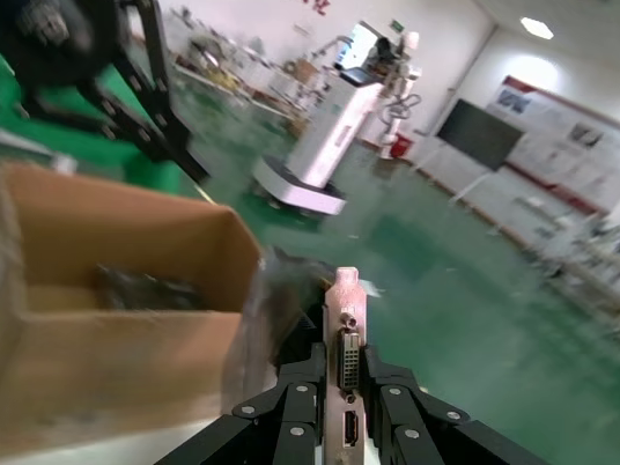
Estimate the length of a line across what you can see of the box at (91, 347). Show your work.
Actual span ≈ 29.3 cm
Endpoints: (71, 443), (126, 186)
Span in pixels = √((126 - 71)² + (443 - 186)²) = 263 px
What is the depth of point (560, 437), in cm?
254.9
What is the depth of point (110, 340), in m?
0.384
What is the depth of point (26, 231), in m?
0.541
